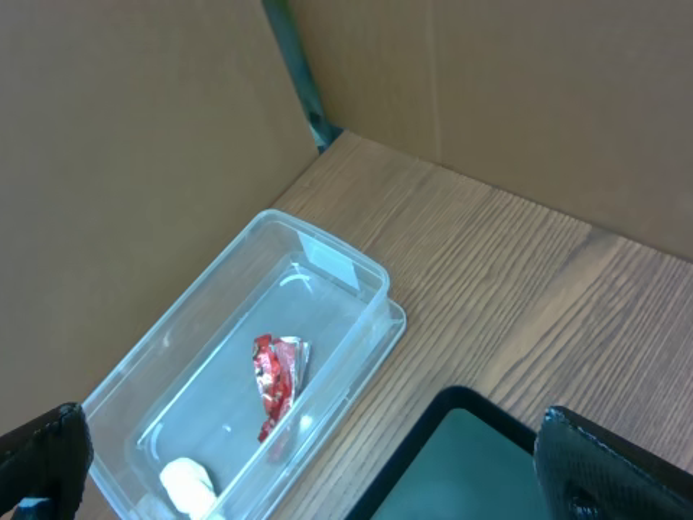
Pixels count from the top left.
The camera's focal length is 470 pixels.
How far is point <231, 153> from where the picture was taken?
59.9 centimeters.
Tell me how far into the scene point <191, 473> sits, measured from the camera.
46.7 centimeters.
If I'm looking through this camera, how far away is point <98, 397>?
45.8 centimeters.
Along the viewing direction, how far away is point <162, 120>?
49.9 centimeters.
